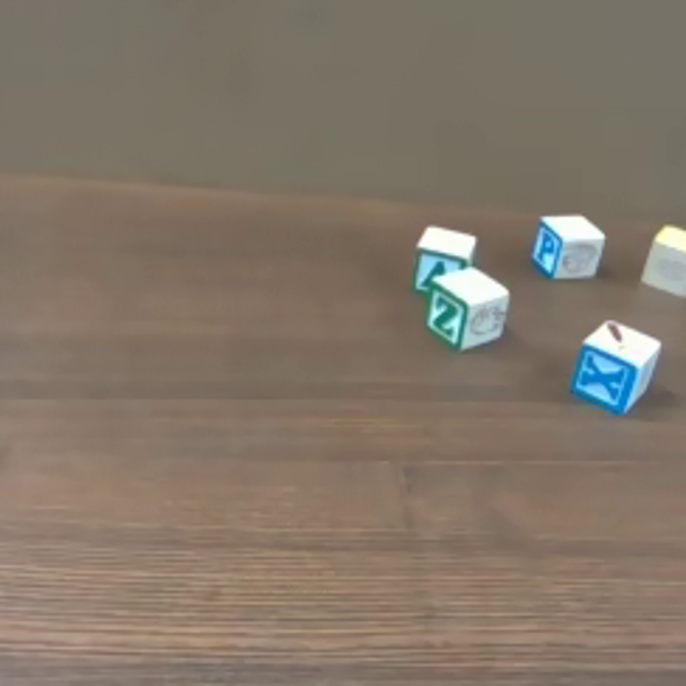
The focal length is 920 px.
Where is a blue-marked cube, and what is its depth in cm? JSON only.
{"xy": [619, 358], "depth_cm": 43.0}
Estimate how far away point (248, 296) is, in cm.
49.6
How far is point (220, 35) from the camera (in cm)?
56.8
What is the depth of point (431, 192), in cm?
63.3
